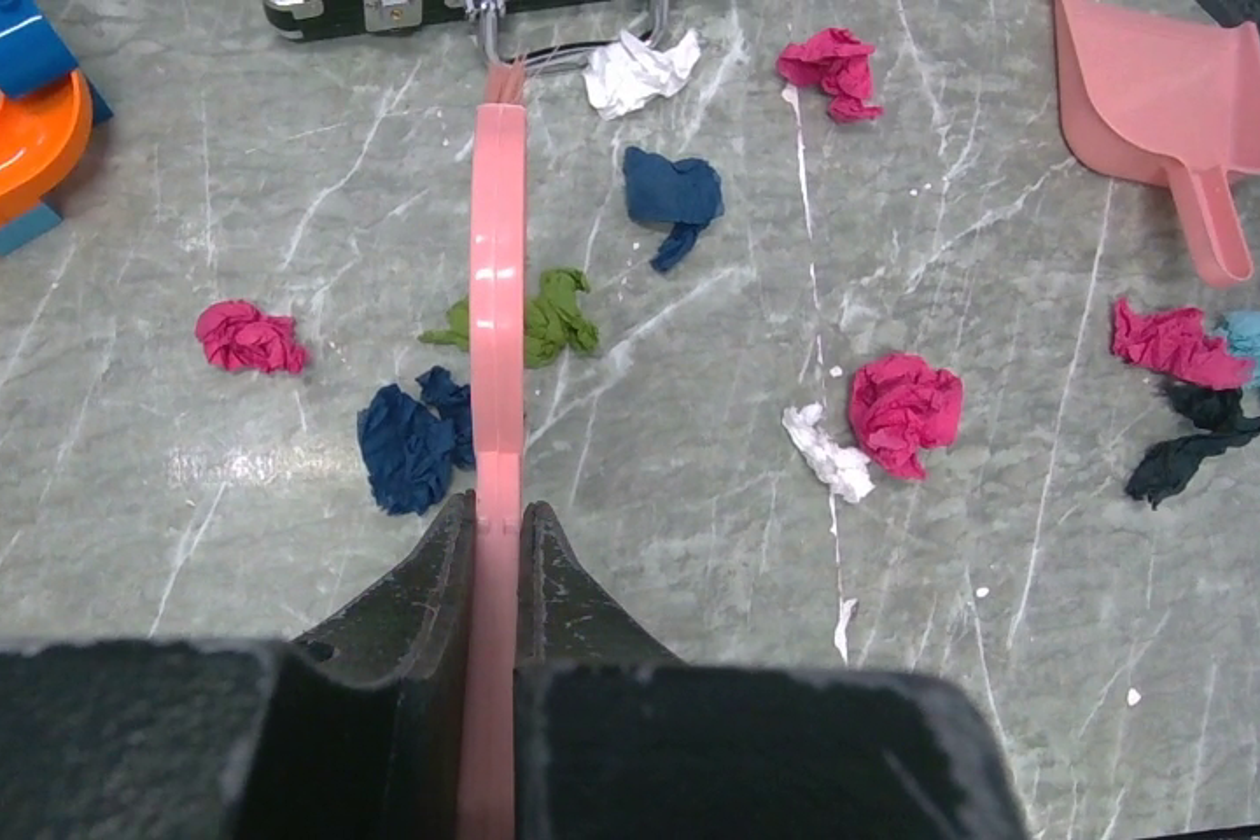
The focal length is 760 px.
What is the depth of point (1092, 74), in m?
0.46
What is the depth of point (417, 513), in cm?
35.8
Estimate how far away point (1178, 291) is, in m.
0.46
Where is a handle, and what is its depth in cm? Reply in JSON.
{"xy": [1197, 184], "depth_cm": 43.0}
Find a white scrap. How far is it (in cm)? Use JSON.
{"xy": [630, 74], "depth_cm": 39.2}
